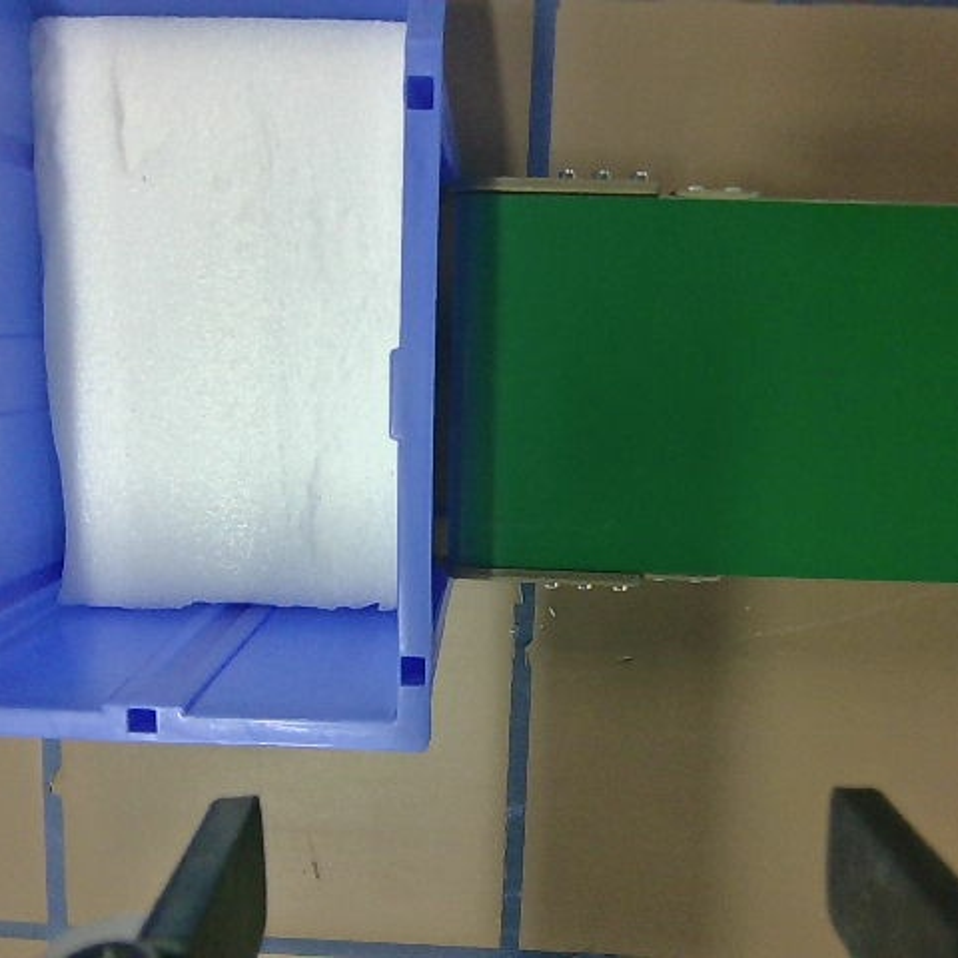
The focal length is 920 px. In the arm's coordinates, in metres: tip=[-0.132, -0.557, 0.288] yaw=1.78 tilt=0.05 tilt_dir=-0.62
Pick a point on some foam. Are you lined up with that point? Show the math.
Foam: pixel (218, 158)
Going straight down, the gripper lands at: (518, 550)
Gap right in the image ≈ -0.127 m
Gap up in the image ≈ 0.162 m
Image right, in the arm's axes = (cos(yaw), sin(yaw)) = (cos(1.78), sin(1.78)) = (-0.208, 0.978)
Image up, in the arm's axes = (-sin(yaw), cos(yaw)) = (-0.978, -0.208)
Move = gap right × image right + gap up × image up = -0.127 × (-0.208, 0.978) + 0.162 × (-0.978, -0.208) = (-0.132, -0.158) m
Goal = tip + move = (-0.132, -0.557) + (-0.132, -0.158) = (-0.264, -0.715) m
Distance to move = √((-0.132)² + (-0.158)²) = 0.206 m
Lined up (within 0.02 m)? 0.206 ≥ 0.02, so no
